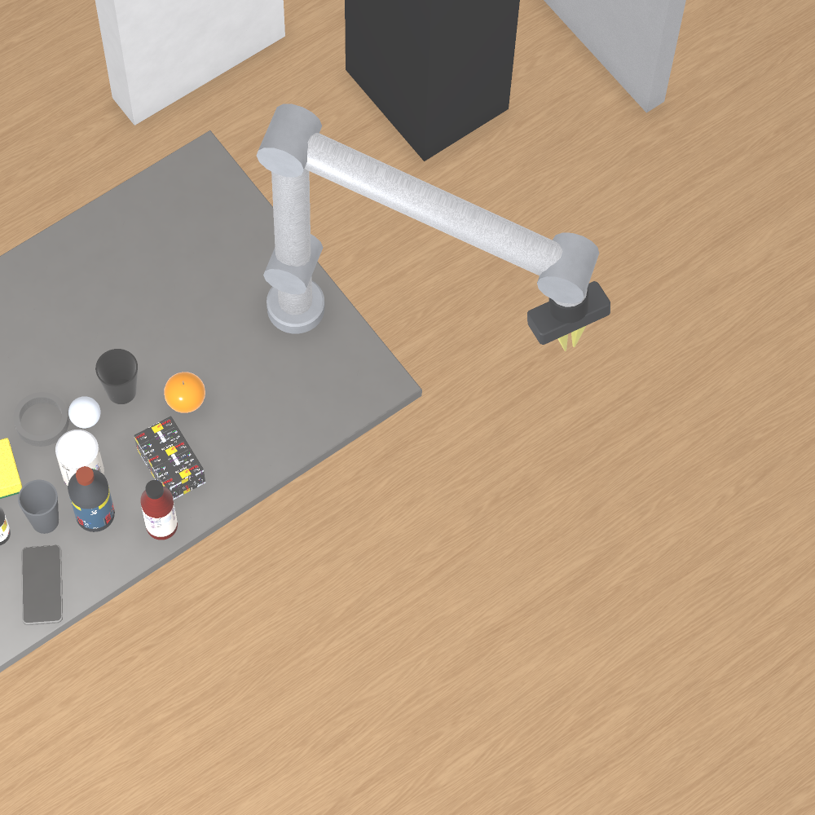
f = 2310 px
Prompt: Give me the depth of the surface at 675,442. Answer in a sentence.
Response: The camera is separated from the surface at 675,442 by 5.08 m.

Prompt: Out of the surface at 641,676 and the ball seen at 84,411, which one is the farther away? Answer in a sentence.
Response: Of the surface at 641,676 and the ball seen at 84,411, the more distant from the viewpoint is the surface at 641,676.

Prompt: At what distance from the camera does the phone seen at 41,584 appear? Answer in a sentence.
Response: The depth at the phone seen at 41,584 is 3.99 m.

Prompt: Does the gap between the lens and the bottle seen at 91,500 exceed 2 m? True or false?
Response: true

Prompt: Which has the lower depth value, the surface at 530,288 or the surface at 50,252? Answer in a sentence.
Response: In the comparison between the surface at 530,288 and the surface at 50,252, the closer to the camera is the surface at 50,252.

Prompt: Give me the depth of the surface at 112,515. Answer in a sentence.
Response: Looking through the camera, the surface at 112,515 is about 4.04 m away.

